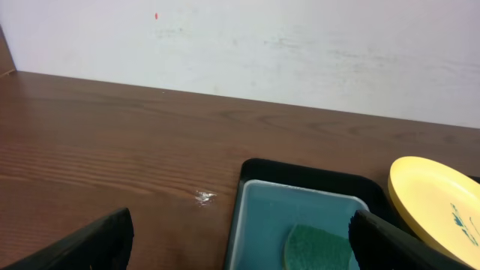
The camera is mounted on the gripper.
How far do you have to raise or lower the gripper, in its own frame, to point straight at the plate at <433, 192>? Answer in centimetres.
down by 16.6
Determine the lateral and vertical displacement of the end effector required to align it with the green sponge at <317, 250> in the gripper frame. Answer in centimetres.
right by 7.8 and down by 14.4
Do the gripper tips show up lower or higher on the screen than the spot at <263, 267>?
higher
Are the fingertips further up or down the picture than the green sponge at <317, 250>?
up
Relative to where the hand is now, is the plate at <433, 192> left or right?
right
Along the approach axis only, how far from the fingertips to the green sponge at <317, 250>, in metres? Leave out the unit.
0.101
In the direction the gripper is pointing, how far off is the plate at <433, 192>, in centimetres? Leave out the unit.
22.0
